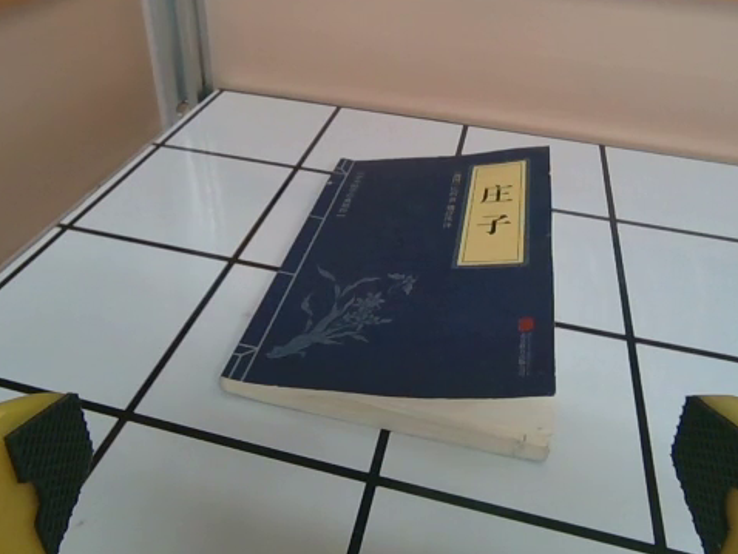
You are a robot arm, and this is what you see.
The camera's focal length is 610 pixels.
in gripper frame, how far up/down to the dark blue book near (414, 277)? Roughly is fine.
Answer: down by 8 cm
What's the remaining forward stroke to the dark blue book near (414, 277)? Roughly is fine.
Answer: 17 cm
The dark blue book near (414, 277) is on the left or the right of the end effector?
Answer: right
